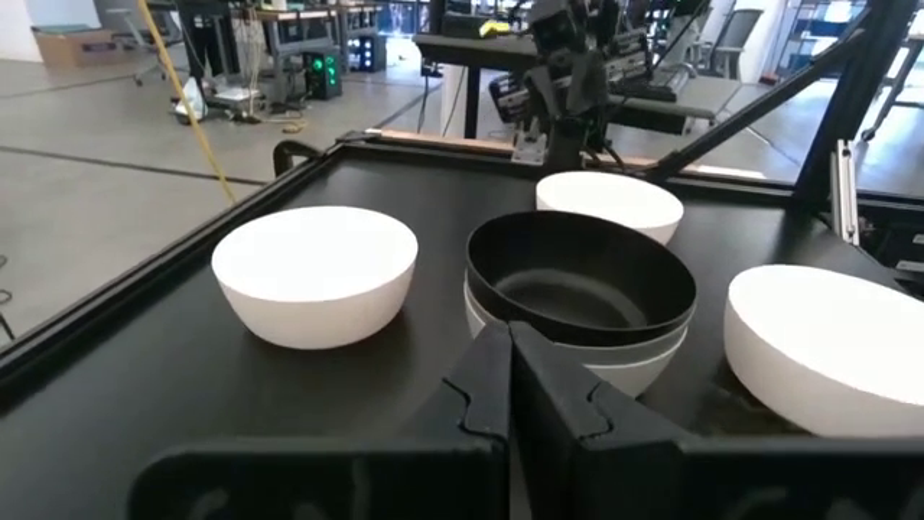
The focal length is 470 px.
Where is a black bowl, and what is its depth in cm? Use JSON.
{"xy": [572, 275], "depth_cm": 39.9}
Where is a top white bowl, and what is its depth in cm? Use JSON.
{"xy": [611, 197], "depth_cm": 56.2}
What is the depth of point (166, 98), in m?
4.482
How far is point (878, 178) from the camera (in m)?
3.059
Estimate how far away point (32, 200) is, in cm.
246.0
